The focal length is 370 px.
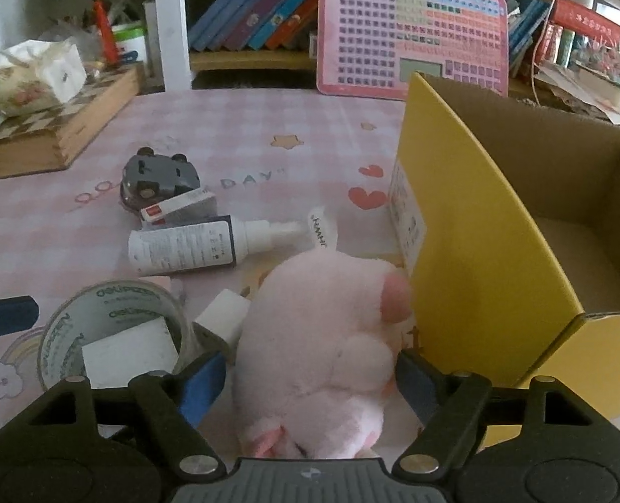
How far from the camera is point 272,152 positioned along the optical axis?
376mm

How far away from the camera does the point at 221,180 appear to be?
13.14 inches

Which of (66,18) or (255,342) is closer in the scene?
(255,342)

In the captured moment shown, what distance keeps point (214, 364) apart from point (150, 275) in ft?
0.458

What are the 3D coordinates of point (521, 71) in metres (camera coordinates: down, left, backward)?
(-0.337, -0.391, -0.557)

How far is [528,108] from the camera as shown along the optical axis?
0.808 feet

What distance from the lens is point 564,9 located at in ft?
1.634

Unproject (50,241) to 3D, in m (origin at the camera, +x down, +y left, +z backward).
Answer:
(-0.010, 0.221, -0.265)

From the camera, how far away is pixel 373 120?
0.455 metres

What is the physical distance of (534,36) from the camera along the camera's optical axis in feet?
1.749

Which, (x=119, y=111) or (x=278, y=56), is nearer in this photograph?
(x=119, y=111)

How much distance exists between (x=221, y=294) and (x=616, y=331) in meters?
0.188

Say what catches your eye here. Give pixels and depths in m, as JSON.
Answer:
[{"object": "tabletop", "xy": [250, 179], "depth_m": 0.336}]

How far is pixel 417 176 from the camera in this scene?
23.4 centimetres

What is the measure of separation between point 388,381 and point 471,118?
217 millimetres

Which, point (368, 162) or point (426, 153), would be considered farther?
point (368, 162)

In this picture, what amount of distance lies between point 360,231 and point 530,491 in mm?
252

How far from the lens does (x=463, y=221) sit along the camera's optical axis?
0.539 feet
